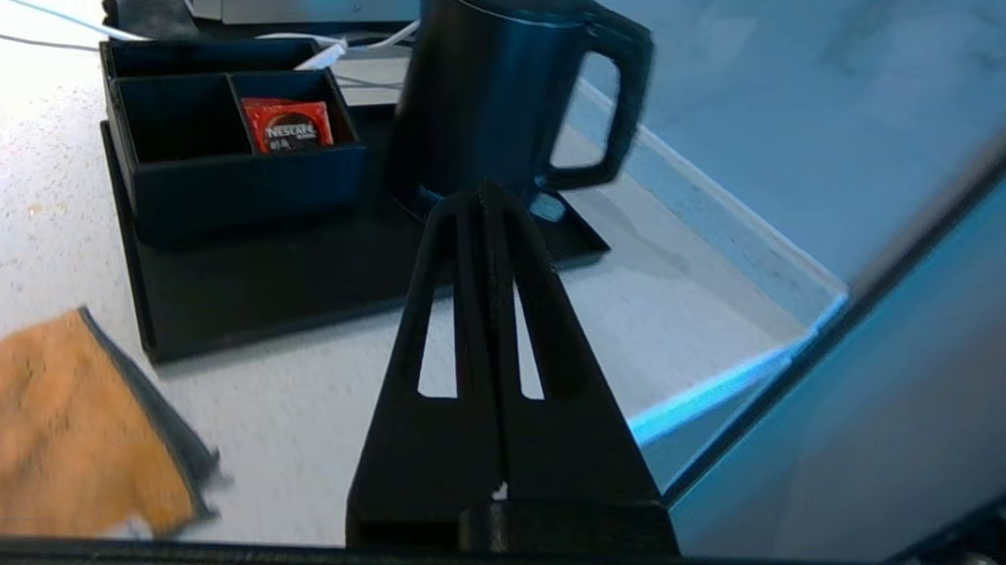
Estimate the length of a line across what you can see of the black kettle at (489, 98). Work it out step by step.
Actual size ~ 17.5 cm
Opposite edges: (405, 77), (633, 134)
Size in the image = sqrt((633 - 405)**2 + (134 - 77)**2) = 235 px
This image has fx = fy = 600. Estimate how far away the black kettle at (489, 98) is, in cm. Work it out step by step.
Distance from the camera = focal length * actual size / size in the image = 600 * 17.5 / 235 = 44.7 cm
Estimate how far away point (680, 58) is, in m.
0.574
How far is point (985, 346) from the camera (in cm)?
42.2
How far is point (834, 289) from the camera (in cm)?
48.8
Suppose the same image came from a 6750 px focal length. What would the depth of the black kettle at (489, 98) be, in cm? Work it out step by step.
Distance from the camera = focal length * actual size / size in the image = 6750 * 17.5 / 235 = 502.7 cm
